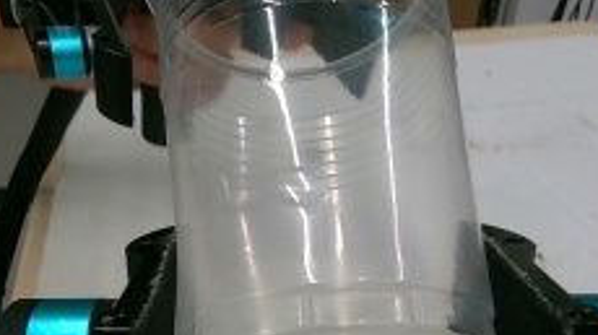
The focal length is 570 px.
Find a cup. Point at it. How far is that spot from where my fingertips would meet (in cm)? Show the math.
Where the fingertips would meet: at (309, 276), depth: about 11.2 cm
Cup: at (336, 289), depth: about 7.9 cm
Ahead = object depth - fingertip depth = 7.9 - 11.2 = -3.3 cm
Right of the fingertips: about 0.1 cm
Down from the fingertips: about 0.0 cm
Distance = sqrt(ahead^2 + right^2 + down^2) = sqrt((-3.3)^2 + 0.1^2 + 0.0^2) = 3.3 cm
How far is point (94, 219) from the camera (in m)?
0.343
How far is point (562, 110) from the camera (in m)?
0.429
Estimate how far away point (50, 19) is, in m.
0.177
